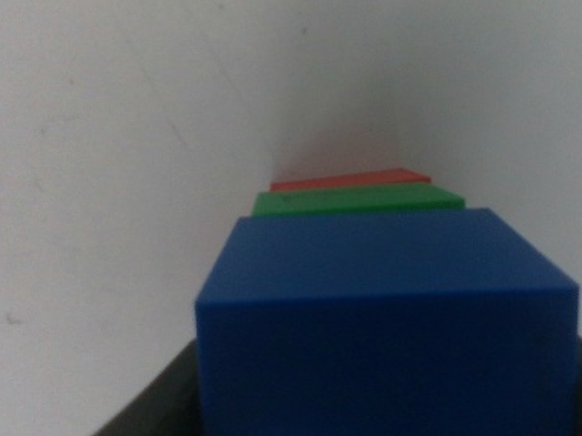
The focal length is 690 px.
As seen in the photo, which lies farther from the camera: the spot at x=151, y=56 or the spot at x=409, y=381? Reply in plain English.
The spot at x=151, y=56.
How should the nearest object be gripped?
Gently, by two opposite sides.
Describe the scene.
Blue, green and red blocks appear lined up close to the camera, with the blue one nearest and mostly hiding the others. Behind them is a plain, pale surface with a few small marks and faint lines.
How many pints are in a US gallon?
There are 8 pints in a US gallon.
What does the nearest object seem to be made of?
It looks like smooth plastic or painted wood.
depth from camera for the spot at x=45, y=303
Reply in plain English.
Roughly 10.1 inches.
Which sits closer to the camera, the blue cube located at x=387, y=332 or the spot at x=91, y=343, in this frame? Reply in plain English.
The blue cube located at x=387, y=332 sits closer.
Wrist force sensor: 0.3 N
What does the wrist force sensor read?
The wrist force sensor reads 0.3 N.
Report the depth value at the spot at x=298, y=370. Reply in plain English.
About 4.0 inches from the camera.
